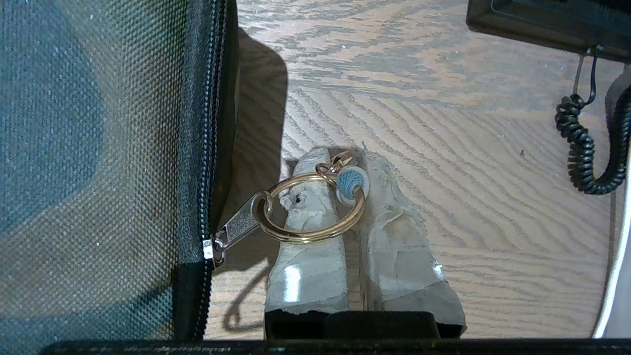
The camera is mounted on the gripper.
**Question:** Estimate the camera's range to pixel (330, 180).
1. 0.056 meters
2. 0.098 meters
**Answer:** 2.

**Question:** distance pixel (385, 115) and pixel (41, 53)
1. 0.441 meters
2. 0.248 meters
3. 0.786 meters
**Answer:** 2.

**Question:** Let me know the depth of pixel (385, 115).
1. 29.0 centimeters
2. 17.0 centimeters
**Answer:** 1.

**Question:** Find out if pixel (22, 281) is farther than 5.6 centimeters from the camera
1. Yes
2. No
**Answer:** 1.

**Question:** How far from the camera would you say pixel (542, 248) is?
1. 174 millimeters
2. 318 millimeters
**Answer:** 2.

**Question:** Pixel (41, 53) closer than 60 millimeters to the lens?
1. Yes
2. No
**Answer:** 2.

